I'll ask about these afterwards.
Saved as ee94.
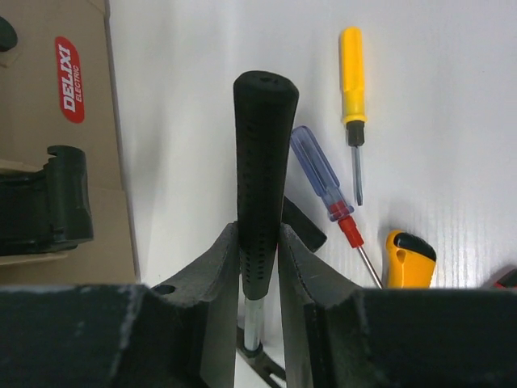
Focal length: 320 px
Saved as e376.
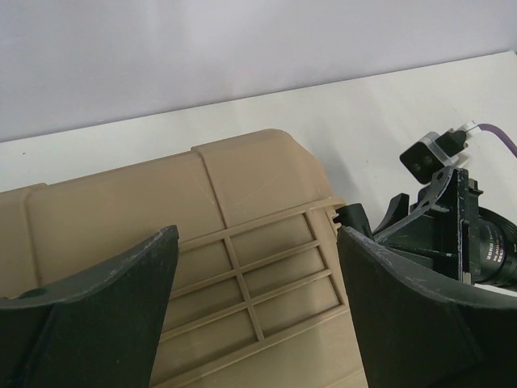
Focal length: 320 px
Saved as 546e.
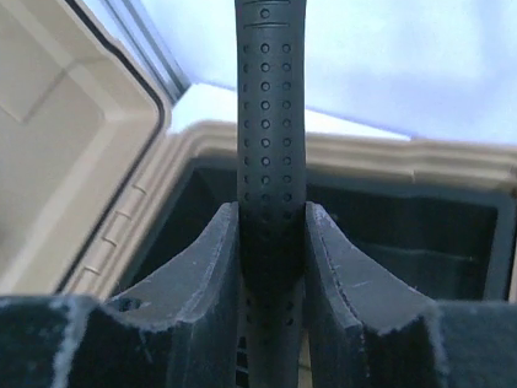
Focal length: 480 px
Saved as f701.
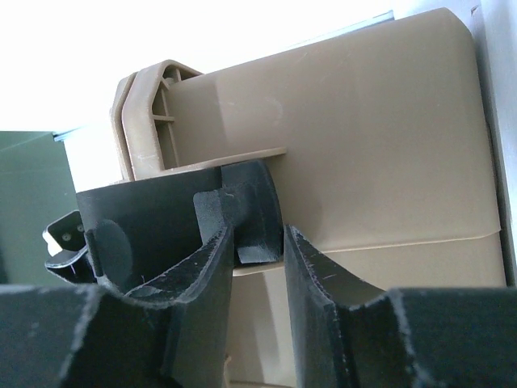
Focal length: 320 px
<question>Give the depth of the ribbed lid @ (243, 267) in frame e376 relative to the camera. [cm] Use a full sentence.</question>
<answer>From where the picture was taken, the ribbed lid @ (243, 267) in frame e376 is about 15.6 centimetres away.</answer>
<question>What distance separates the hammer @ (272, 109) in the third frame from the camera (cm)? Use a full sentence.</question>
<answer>The picture puts the hammer @ (272, 109) in the third frame at a depth of 12.6 centimetres.</answer>
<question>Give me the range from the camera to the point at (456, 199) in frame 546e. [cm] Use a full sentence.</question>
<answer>Measured from the camera, the point at (456, 199) in frame 546e is 24.4 centimetres away.</answer>
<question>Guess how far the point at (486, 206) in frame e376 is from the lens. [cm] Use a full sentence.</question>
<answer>The camera sees the point at (486, 206) in frame e376 at a depth of 47.2 centimetres.</answer>
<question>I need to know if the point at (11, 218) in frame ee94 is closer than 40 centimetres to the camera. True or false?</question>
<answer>True.</answer>
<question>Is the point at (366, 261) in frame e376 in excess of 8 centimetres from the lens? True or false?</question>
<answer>True.</answer>
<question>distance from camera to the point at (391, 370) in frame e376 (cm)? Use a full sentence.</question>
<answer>The point at (391, 370) in frame e376 lies at roughly 9.0 centimetres from the camera.</answer>
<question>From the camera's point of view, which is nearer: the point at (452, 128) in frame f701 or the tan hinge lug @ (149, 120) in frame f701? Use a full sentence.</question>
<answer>Looking at the point at (452, 128) in frame f701 and the tan hinge lug @ (149, 120) in frame f701, the camera sits closer to the point at (452, 128) in frame f701.</answer>
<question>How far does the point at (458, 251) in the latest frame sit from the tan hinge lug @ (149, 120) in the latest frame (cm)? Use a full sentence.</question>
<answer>A string stretched from the tan hinge lug @ (149, 120) in the latest frame to the point at (458, 251) in the latest frame would measure 16.3 centimetres.</answer>
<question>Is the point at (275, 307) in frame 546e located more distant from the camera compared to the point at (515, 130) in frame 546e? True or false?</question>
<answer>False.</answer>
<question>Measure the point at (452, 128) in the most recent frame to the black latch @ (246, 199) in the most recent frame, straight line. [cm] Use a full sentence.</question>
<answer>The direct distance between the point at (452, 128) in the most recent frame and the black latch @ (246, 199) in the most recent frame works out to 9.8 centimetres.</answer>
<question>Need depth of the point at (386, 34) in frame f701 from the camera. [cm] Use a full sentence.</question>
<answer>Seen from the camera, the point at (386, 34) in frame f701 lies at a depth of 14.5 centimetres.</answer>
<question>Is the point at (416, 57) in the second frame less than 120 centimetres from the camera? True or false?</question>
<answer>True.</answer>
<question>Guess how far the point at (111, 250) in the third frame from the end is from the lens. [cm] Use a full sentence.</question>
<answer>The camera is separated from the point at (111, 250) in the third frame from the end by 15.2 centimetres.</answer>
